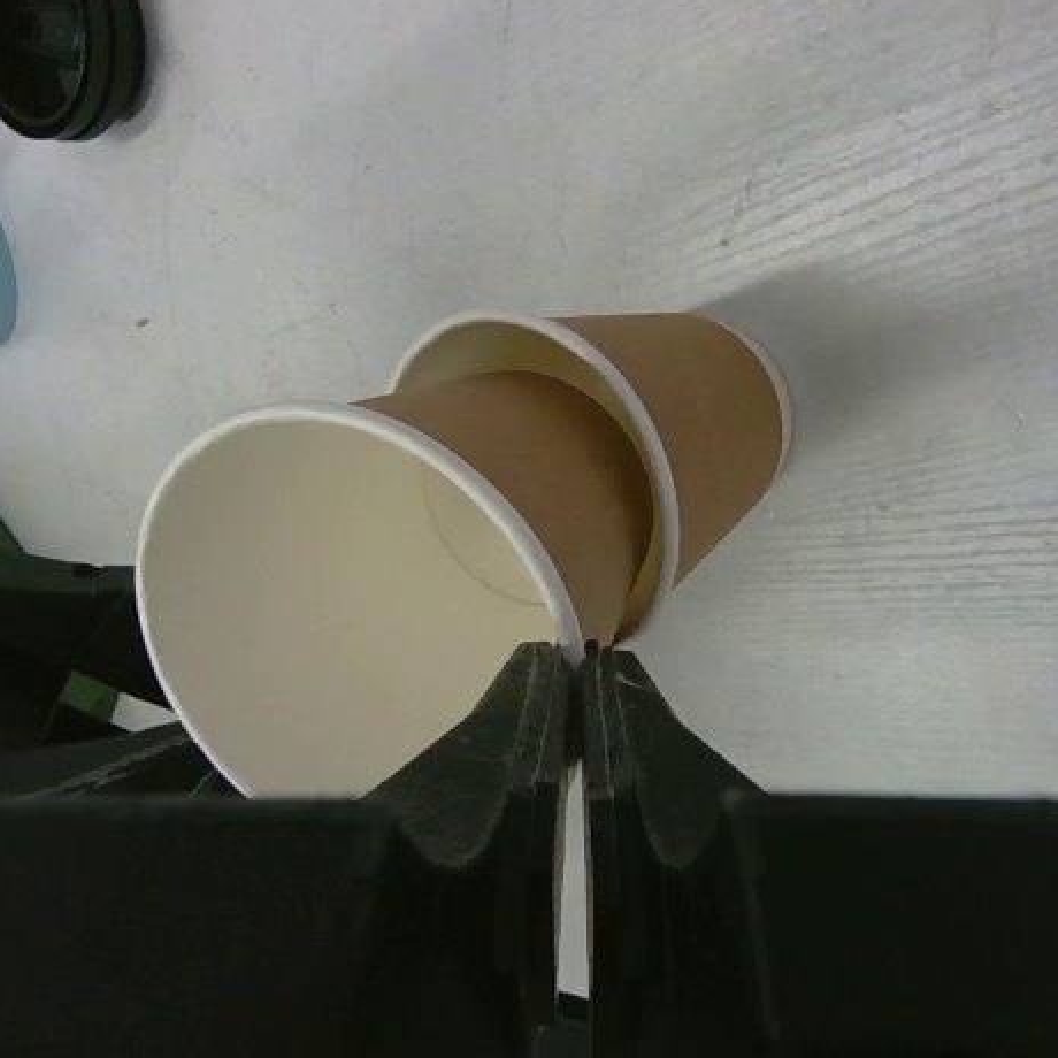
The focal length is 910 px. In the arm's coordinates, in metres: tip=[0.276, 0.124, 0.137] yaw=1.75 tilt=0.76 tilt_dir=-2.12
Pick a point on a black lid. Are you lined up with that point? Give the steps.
Black lid: at (51, 21)
Going straight down, the gripper lands at: (621, 577)
Offset right in the picture ≈ -0.362 m
Offset up in the picture ≈ 0.118 m
Picture right, in the arm's axes = (cos(yaw), sin(yaw)) = (cos(1.75), sin(1.75)) = (-0.178, 0.984)
Picture up, in the arm's axes = (-sin(yaw), cos(yaw)) = (-0.984, -0.178)
Move = offset right × picture right + offset up × picture up = -0.362 × (-0.178, 0.984) + 0.118 × (-0.984, -0.178) = (-0.052, -0.377) m
Target = tip + move = (0.276, 0.124) + (-0.052, -0.377) = (0.224, -0.253) m
Distance to move = √((-0.052)² + (-0.377)²) = 0.381 m
Lined up (within 0.02 m)? 0.381 ≥ 0.02, so no
